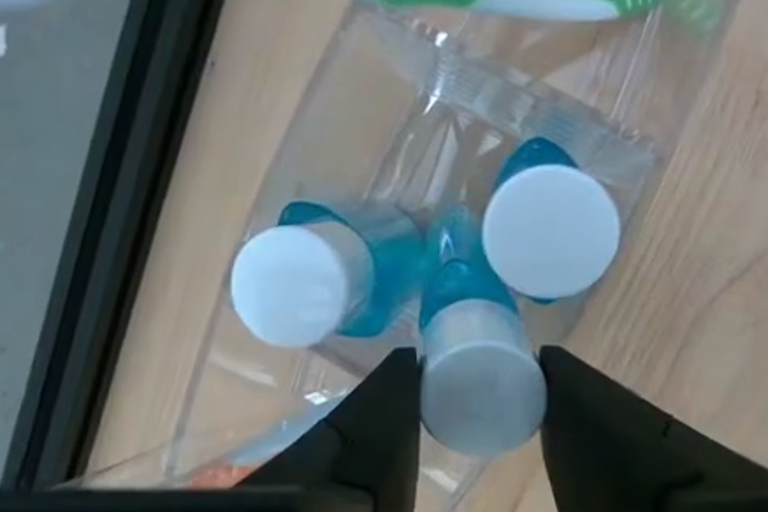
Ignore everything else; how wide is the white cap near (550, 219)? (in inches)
~0.8 inches

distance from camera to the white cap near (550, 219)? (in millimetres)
~86 millimetres

